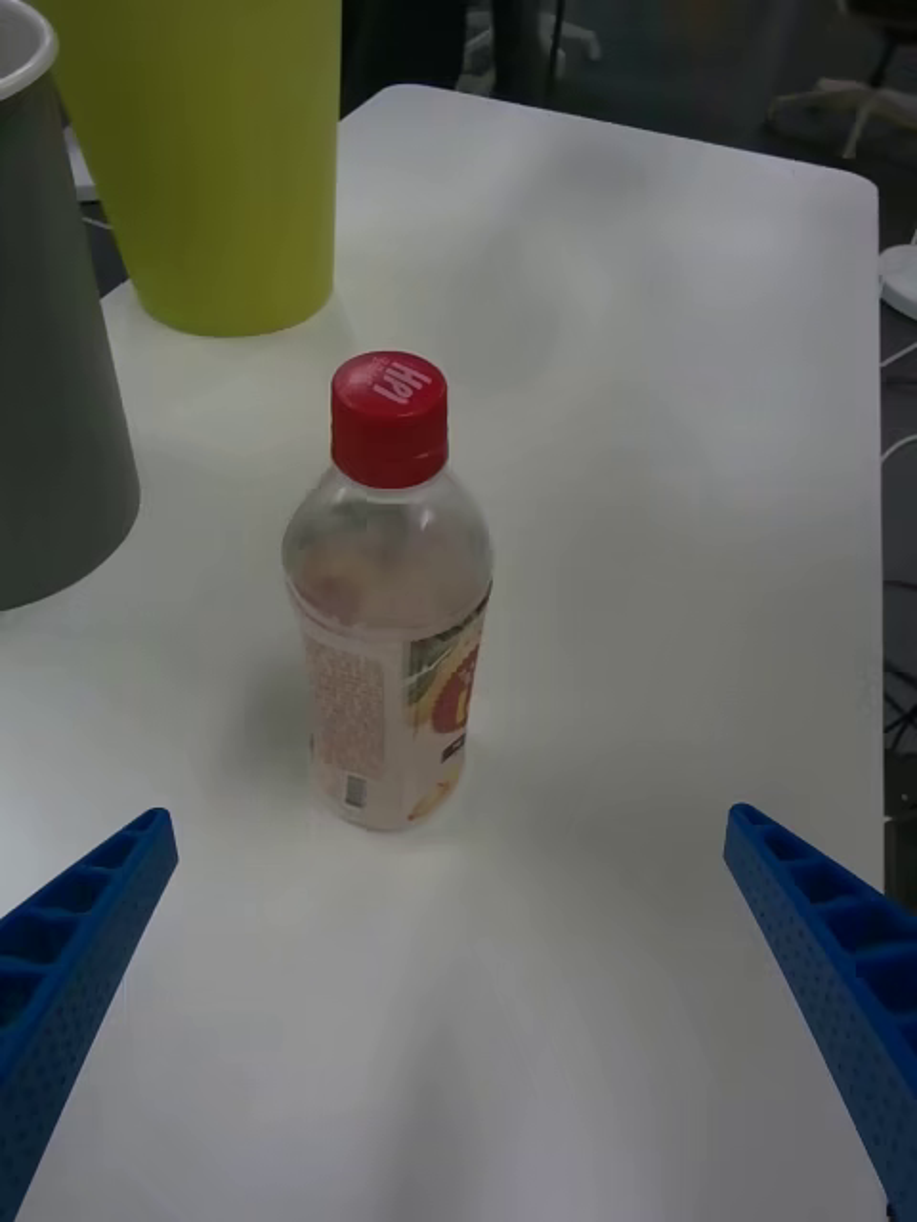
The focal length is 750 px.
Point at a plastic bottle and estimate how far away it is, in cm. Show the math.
Location: (390, 579)
Endpoints: (295, 603), (490, 576)
Apparent size = √((490 - 295)² + (603 - 576)²) = 197 px
Real size ≈ 6.1 cm
Distance = focal length · real size / apparent size = 750 · 6.1 / 197 = 23.2 cm
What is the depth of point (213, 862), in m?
0.325
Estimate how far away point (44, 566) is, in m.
0.395
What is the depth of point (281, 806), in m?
0.343
